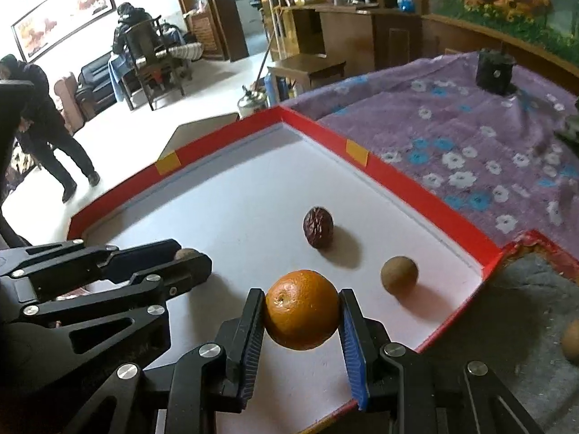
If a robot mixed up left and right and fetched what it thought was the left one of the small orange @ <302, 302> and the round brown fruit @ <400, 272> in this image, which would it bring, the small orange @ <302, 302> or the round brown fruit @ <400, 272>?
The round brown fruit.
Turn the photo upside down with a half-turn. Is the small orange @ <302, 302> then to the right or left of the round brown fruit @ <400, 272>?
Right.
